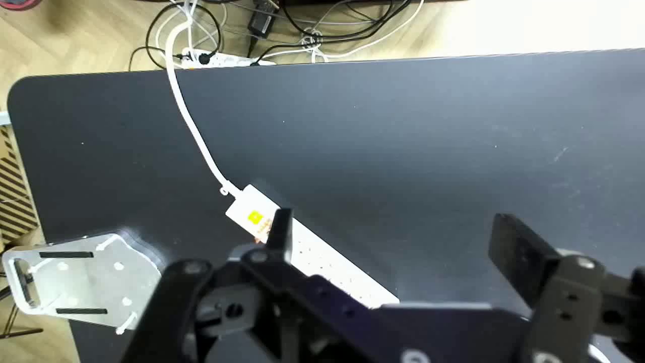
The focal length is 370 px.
**Distance of the plate near (x=90, y=283) from camera < 140 cm? Format: JSON**
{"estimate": true}

**Looking at this photo, what's the depth of pixel (x=139, y=248) in cm? Roughly is fine. Format: JSON**
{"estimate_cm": 62}

**In this picture, how far from the camera is pixel (x=158, y=230) in cm? Roughly is fine. Format: JSON**
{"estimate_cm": 62}

**What's the depth to pixel (x=542, y=156) in cm? Roughly is fine. Format: JSON**
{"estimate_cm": 55}

**Depth to pixel (x=299, y=111), please. Answer in cm. Roughly is fine. Format: JSON**
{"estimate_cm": 55}

